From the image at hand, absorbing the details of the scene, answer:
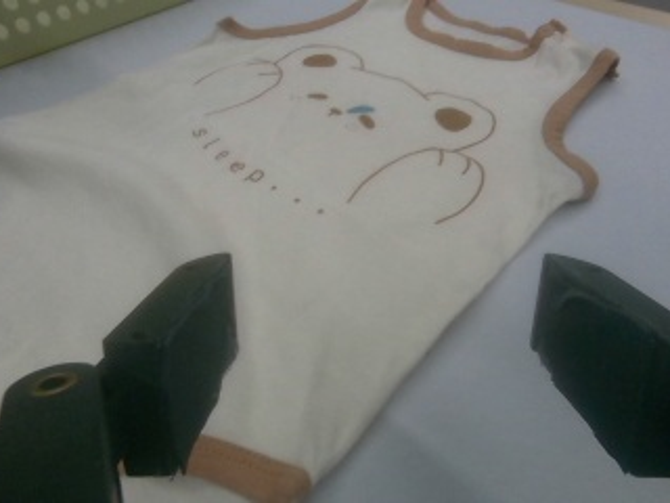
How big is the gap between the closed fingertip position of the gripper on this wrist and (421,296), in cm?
7.5

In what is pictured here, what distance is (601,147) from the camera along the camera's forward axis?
24.3cm

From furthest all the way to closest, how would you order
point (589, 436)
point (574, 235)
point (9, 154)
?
point (9, 154), point (574, 235), point (589, 436)

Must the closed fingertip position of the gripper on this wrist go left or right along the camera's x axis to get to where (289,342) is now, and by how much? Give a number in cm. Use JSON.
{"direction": "left", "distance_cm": 2.8}

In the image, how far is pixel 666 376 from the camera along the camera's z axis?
0.07m

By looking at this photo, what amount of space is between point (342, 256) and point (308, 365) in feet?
0.17

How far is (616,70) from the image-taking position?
0.976 ft

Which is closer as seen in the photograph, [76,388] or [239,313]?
[76,388]

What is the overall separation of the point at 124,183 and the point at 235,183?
2.30 inches

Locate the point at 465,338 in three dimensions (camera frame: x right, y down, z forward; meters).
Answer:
(0.049, 0.033, 0.169)

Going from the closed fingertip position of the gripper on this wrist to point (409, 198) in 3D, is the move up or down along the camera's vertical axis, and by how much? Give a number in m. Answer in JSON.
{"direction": "up", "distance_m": 0.033}

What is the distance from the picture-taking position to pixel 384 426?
14.9 centimetres

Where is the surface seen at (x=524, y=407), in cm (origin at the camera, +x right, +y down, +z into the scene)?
(6.3, 5.2, 15.0)

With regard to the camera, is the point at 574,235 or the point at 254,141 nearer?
the point at 574,235

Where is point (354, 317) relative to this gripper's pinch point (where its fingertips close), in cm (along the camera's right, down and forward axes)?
(-0.3, 1.9, 6.5)

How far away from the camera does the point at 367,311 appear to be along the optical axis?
179 millimetres

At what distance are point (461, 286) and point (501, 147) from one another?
0.333 feet

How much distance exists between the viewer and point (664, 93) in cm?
27.8

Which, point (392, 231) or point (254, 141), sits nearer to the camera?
point (392, 231)

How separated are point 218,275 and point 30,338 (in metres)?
0.13

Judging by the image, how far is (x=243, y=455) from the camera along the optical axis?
0.14 meters

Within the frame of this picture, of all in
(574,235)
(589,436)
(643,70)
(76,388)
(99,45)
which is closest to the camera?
(76,388)

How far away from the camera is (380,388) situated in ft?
0.52

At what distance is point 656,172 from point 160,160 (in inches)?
10.28

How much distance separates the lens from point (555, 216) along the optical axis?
20.9 centimetres

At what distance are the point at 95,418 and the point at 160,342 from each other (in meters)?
0.01

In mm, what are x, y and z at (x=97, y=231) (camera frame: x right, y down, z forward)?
(-111, -9, 215)
